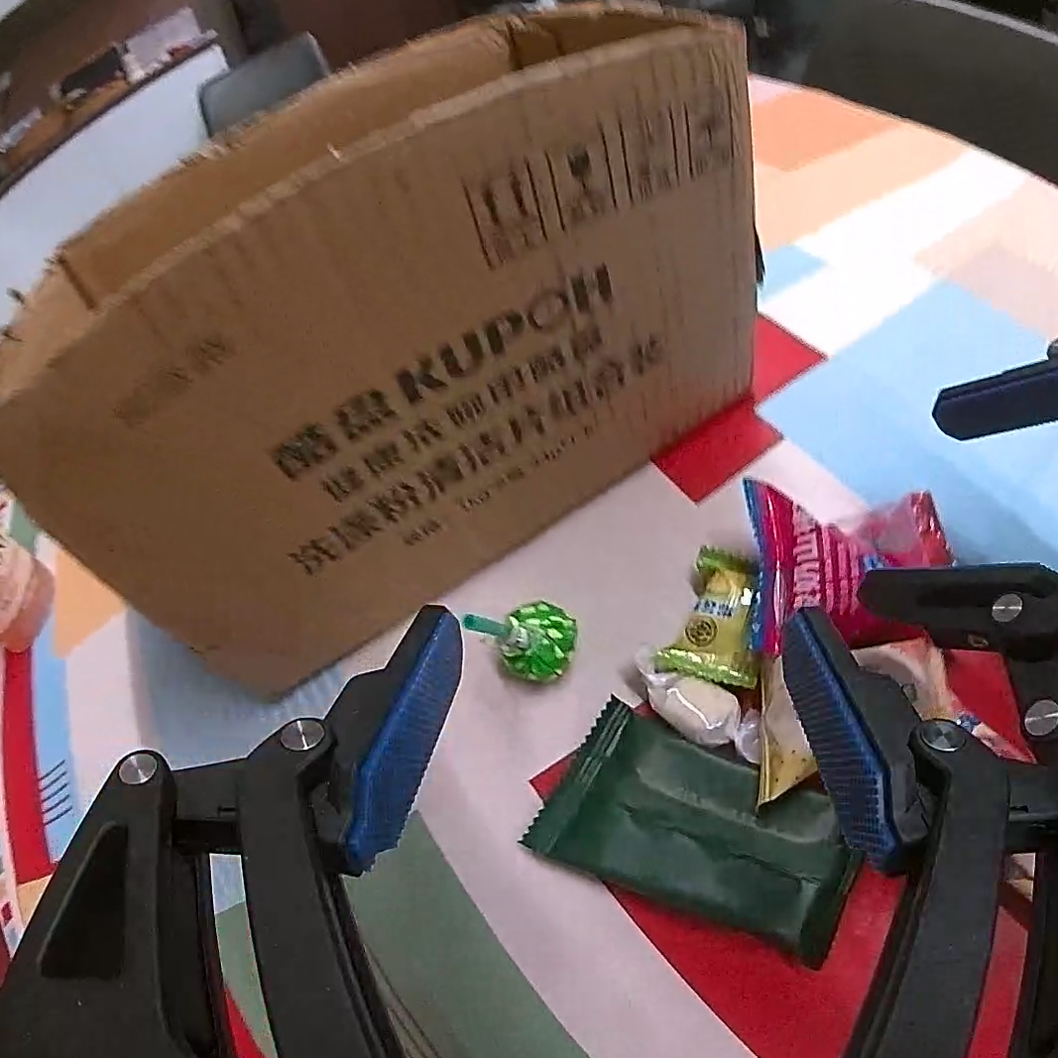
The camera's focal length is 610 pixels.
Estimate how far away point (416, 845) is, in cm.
15.7
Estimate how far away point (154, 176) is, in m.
1.29
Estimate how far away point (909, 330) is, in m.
0.27
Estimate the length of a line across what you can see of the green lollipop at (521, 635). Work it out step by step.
Real span ≈ 2.3 cm
Endpoints: (502, 655), (553, 604)
Span in the image = √((553 - 502)² + (655 - 604)²) = 72 px
